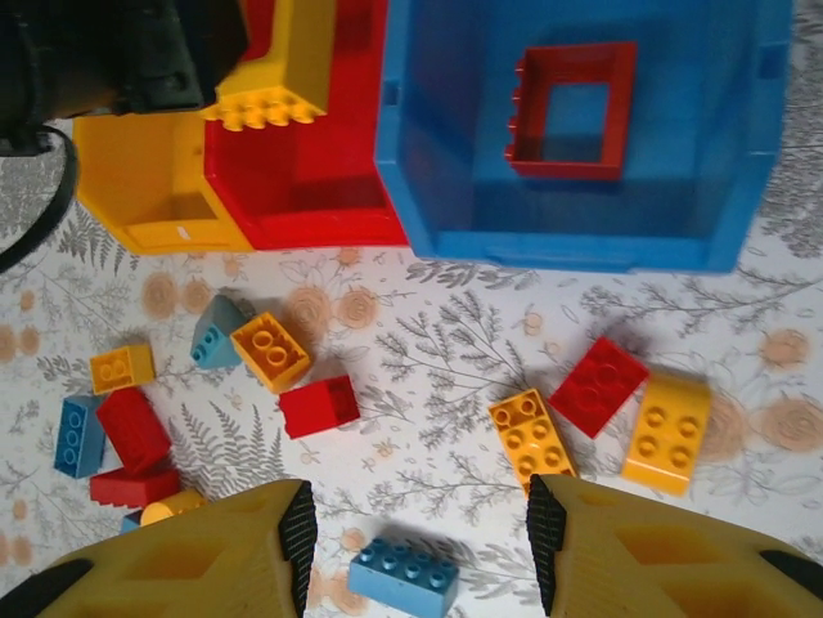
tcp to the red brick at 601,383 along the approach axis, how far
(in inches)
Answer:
around 6.2 inches
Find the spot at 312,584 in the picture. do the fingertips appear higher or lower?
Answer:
higher
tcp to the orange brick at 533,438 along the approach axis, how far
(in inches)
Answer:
around 6.2 inches
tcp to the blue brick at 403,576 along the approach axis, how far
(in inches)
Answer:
around 5.4 inches
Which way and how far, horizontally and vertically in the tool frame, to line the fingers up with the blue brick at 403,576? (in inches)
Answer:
left 0.3 inches, then down 8.0 inches
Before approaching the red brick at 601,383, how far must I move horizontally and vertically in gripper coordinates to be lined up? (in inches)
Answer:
right 3.9 inches, then down 3.1 inches
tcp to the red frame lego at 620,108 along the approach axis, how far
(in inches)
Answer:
around 8.1 inches
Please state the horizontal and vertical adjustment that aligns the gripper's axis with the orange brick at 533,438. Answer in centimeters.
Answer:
right 6.7 centimeters, then down 11.6 centimeters
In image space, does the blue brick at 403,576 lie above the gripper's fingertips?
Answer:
no
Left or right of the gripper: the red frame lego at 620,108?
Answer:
right
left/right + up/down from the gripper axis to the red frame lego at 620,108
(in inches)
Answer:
right 4.2 inches, then up 2.2 inches
